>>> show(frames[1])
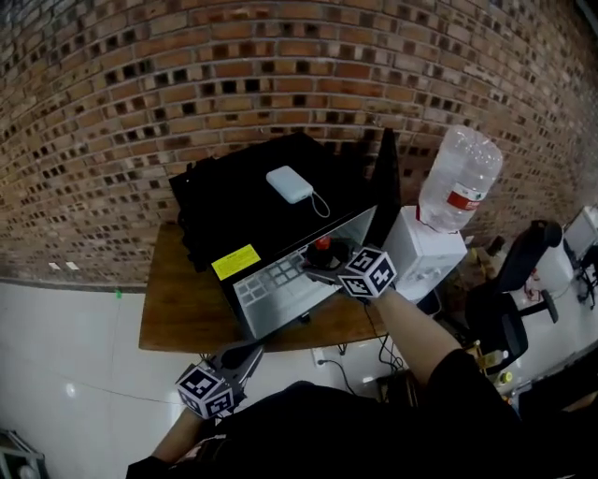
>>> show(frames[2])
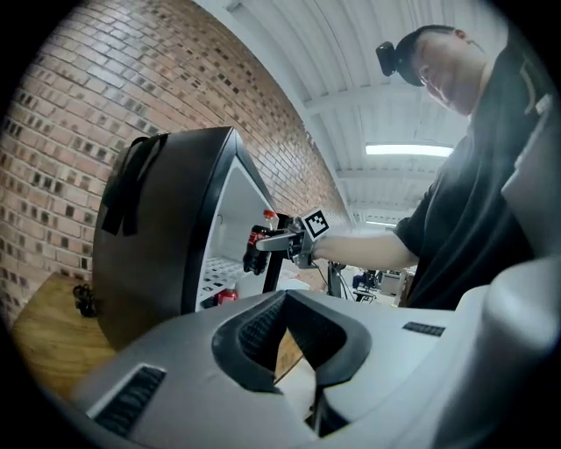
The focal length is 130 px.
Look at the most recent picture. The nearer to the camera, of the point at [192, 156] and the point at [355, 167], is the point at [192, 156].
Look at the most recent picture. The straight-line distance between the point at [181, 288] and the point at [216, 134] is 16.2 cm.
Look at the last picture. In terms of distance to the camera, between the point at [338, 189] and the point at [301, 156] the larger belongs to the point at [338, 189].
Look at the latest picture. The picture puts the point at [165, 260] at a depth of 10.3 cm.
